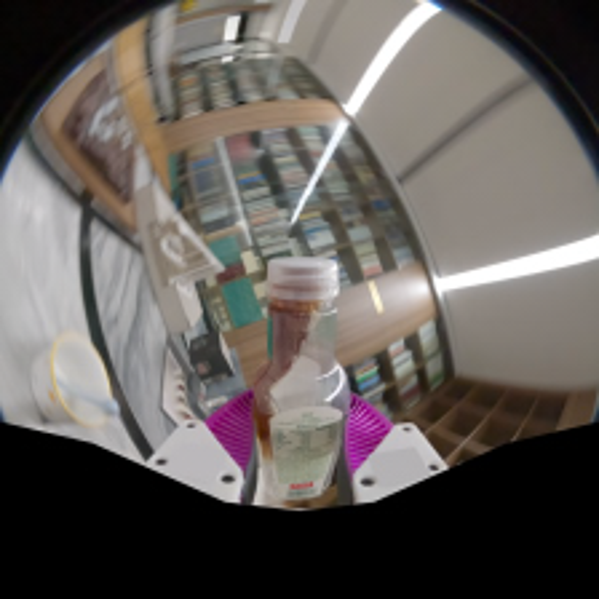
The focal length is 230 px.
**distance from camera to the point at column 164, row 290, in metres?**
about 0.677 metres

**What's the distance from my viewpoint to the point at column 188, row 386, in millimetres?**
about 592 millimetres

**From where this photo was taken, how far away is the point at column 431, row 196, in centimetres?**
about 234.5 centimetres

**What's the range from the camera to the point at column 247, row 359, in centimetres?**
about 209.9 centimetres

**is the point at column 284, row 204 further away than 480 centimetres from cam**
no

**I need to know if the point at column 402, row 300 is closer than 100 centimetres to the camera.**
no

